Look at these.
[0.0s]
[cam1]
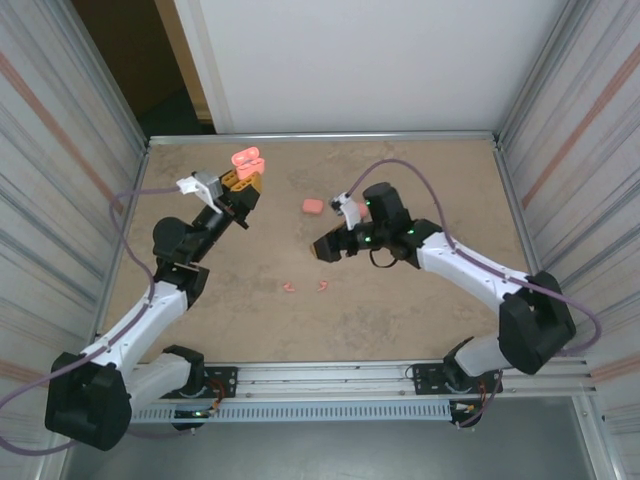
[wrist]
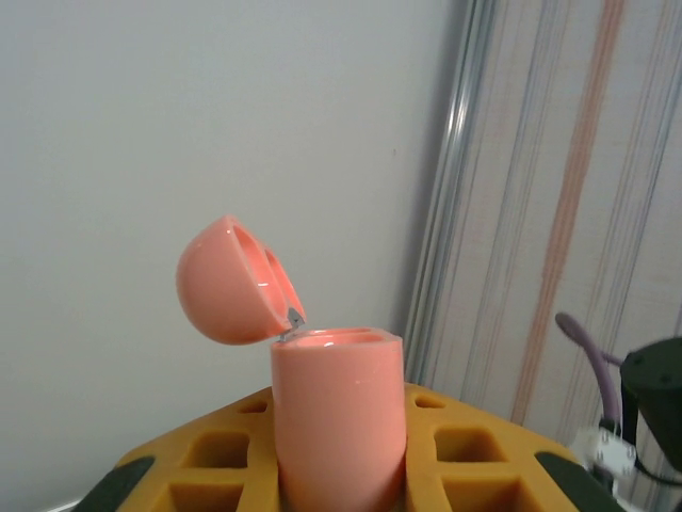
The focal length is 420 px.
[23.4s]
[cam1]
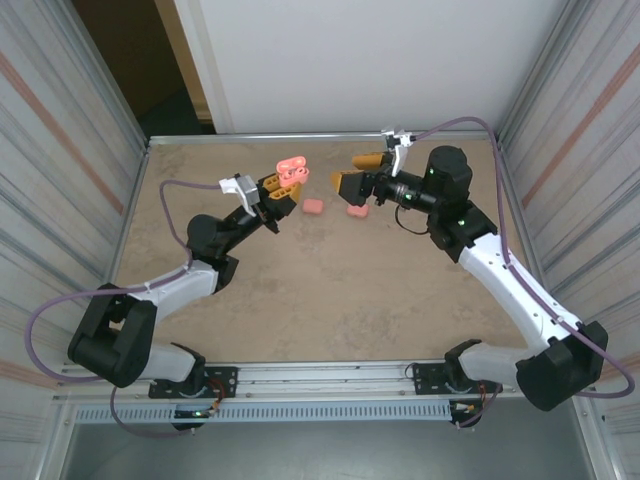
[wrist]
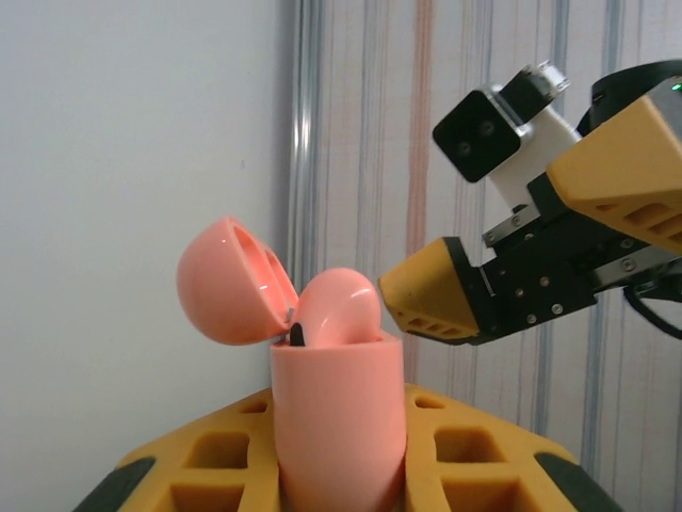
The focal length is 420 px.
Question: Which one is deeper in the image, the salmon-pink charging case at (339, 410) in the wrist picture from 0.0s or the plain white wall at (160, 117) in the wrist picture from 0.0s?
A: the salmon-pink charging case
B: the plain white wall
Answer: B

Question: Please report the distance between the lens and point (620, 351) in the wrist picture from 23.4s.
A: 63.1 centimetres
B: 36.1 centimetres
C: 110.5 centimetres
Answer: A

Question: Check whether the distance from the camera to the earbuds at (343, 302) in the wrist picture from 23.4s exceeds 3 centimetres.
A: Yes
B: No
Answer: A

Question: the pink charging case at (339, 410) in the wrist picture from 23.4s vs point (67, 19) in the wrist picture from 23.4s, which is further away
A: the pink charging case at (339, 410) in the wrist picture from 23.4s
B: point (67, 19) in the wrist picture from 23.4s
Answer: B

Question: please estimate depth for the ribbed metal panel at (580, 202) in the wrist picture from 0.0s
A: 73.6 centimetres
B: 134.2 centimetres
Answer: A

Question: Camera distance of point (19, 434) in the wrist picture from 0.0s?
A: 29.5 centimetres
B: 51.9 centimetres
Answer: B

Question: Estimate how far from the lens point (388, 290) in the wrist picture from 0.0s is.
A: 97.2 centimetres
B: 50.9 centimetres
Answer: A

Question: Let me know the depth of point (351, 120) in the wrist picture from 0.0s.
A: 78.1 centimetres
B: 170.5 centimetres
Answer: A

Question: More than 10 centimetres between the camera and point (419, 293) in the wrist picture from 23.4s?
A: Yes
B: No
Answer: A

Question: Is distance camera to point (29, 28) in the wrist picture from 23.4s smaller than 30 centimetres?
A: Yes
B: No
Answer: B

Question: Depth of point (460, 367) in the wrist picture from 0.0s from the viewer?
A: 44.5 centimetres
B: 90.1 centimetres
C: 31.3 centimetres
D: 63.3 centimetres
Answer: B

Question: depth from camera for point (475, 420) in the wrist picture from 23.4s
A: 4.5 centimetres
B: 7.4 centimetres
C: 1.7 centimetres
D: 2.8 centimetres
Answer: B

